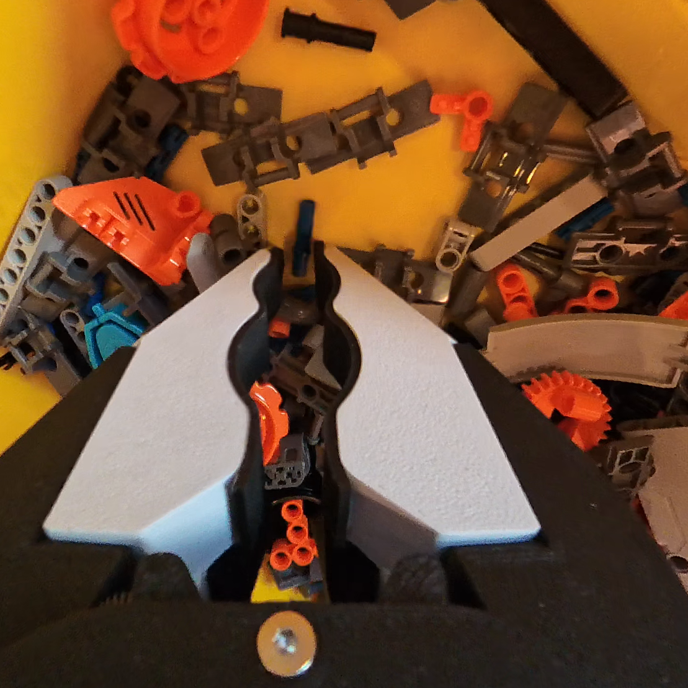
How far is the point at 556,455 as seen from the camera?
7.9cm

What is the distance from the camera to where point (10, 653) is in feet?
0.17

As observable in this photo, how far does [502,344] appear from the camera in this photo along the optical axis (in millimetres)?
148

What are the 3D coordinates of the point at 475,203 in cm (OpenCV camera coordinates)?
(3.6, -4.1, 14.1)

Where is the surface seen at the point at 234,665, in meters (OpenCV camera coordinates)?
(-0.011, 0.031, 0.051)

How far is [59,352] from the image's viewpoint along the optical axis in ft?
0.52

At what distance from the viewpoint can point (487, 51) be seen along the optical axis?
0.408ft

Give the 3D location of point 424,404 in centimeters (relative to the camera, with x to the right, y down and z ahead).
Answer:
(1.3, 0.9, 8.5)

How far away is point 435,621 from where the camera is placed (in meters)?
0.06

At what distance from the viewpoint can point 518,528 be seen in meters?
0.07

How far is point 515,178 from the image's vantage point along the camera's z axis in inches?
5.27

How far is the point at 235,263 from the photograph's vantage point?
0.14 metres
